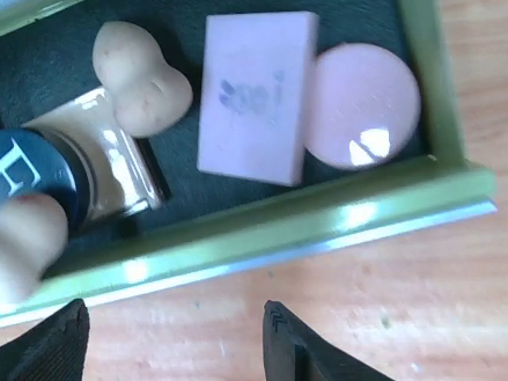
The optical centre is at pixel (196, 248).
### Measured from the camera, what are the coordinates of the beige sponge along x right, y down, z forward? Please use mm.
[-24, -75, 223]

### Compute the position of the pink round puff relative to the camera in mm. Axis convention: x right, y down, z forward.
[74, -64, 220]

